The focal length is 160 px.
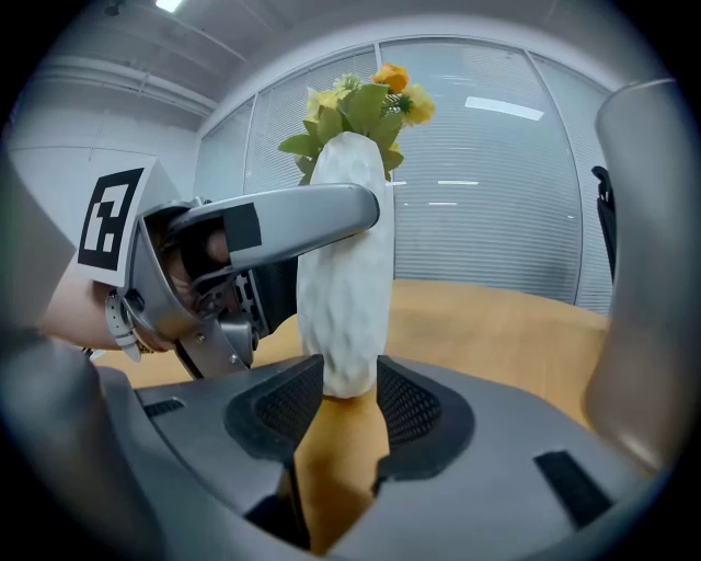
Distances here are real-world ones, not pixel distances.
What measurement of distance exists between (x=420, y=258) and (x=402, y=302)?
42.1 cm

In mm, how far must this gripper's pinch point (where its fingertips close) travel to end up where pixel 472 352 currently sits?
194

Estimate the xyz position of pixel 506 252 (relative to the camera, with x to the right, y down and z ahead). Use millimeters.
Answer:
(700, -108, 592)

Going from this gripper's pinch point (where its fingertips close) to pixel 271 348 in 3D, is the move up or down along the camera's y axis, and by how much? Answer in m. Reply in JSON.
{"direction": "down", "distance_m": 0.053}

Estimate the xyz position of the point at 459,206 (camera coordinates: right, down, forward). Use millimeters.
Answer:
(477, -315, 638)

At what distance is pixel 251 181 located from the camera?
100.9cm

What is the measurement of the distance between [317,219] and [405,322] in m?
0.268

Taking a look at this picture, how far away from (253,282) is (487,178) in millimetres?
942

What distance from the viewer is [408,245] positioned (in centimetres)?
74.5

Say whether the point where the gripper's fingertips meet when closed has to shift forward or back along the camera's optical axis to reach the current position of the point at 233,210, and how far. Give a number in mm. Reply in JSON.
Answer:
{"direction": "back", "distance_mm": 44}

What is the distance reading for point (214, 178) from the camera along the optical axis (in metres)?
1.177

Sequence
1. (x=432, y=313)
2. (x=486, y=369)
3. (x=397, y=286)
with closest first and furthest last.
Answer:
(x=486, y=369), (x=432, y=313), (x=397, y=286)

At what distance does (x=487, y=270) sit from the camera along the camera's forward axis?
0.635 metres

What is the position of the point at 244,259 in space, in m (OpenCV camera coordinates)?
(-0.050, -0.008, 0.067)

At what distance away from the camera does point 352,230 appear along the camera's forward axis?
0.084 m

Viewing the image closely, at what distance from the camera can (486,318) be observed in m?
0.273

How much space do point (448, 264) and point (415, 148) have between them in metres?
0.581

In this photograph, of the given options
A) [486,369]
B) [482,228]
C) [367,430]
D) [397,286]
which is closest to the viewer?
[367,430]

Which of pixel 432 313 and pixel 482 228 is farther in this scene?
pixel 482 228

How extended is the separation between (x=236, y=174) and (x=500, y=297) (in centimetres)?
177.5

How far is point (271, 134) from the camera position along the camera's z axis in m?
0.899

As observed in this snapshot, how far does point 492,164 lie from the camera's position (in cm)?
54.2

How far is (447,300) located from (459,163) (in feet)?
2.196

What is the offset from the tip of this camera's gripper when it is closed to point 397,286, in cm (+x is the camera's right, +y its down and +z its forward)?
(15.4, -1.8, 44.4)

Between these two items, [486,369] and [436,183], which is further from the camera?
[436,183]

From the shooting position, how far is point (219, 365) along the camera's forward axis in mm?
77

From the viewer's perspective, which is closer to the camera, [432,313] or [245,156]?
[432,313]
